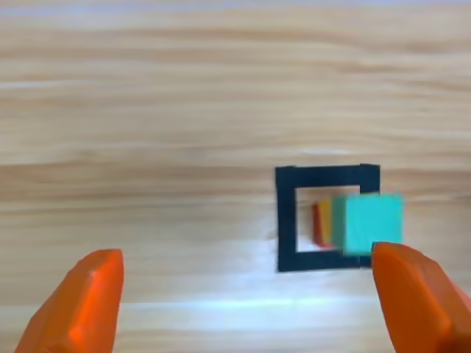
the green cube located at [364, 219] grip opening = 52 mm
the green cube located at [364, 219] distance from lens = 319 mm
